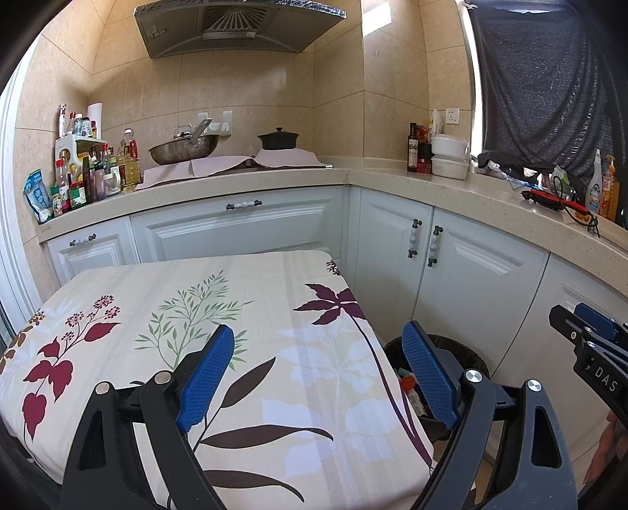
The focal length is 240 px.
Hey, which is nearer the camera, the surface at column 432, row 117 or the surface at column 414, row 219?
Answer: The surface at column 414, row 219
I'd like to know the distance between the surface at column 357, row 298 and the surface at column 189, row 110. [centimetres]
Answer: 128.2 cm
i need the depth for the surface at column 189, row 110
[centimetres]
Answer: 94.1 cm
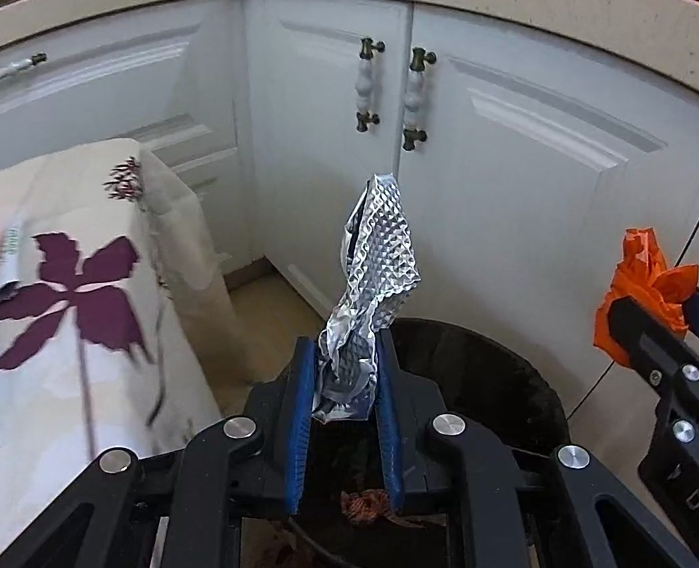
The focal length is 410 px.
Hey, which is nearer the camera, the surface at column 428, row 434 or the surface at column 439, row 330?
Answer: The surface at column 428, row 434
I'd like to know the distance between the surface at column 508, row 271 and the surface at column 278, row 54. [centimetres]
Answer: 49.2 cm
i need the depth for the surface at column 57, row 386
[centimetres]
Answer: 14.8 cm
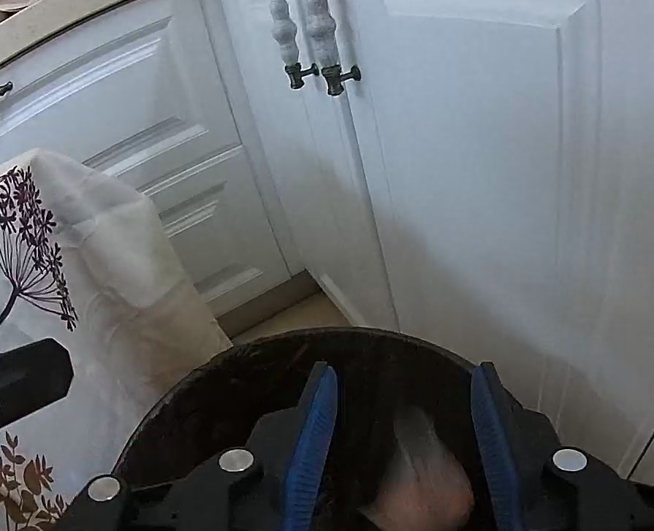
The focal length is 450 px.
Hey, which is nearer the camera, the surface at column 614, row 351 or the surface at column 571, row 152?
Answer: The surface at column 571, row 152
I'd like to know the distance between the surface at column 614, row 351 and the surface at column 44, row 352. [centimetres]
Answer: 27.4 cm
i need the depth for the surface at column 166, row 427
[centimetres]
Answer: 30.4 cm
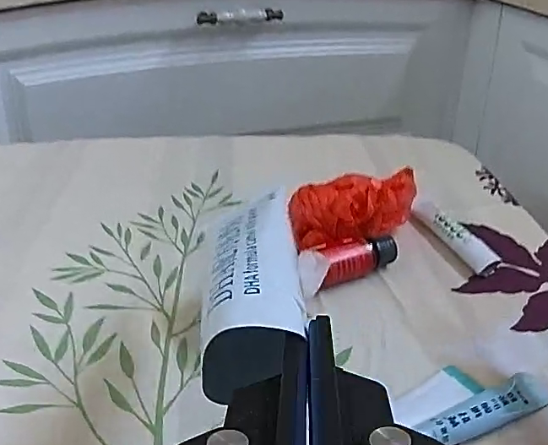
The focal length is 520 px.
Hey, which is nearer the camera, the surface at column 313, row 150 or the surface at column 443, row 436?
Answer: The surface at column 443, row 436
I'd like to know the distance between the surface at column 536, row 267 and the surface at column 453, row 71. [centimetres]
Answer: 61.7 cm
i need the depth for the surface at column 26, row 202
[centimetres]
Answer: 38.0 cm
